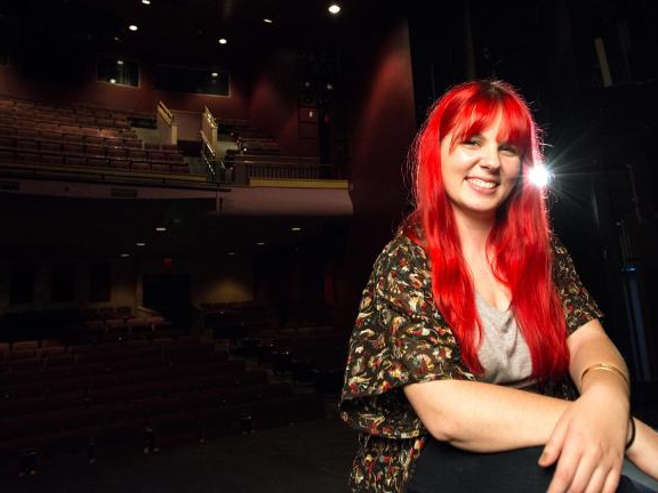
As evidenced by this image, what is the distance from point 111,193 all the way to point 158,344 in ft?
9.35

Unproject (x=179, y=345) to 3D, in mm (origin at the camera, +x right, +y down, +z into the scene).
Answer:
(-2547, 1696, 8096)

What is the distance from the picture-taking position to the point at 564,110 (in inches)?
134

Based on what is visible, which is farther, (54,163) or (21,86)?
(21,86)

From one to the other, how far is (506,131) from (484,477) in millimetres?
621

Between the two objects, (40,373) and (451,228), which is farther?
(40,373)

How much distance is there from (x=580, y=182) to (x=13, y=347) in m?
8.81

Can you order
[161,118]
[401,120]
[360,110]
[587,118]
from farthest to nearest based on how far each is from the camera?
1. [161,118]
2. [360,110]
3. [401,120]
4. [587,118]

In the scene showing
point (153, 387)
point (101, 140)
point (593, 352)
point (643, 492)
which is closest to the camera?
point (643, 492)

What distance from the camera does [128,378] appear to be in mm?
6422

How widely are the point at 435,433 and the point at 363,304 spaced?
0.90ft

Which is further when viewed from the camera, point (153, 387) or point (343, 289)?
point (343, 289)

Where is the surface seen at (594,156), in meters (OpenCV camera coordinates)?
(2.07, -0.70, 3.50)

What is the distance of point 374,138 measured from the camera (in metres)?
8.70

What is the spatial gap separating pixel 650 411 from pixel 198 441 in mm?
4257

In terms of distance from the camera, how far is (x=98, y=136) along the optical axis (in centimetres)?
1135

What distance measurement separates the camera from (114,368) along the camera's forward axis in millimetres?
6865

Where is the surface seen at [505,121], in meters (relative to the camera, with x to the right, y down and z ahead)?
(0.34, -0.24, 0.89)

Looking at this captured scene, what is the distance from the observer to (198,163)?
11306 mm

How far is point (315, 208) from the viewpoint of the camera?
32.3 ft

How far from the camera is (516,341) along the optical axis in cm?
87

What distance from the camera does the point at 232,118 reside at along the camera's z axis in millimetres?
17099

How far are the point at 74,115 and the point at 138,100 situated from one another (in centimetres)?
304
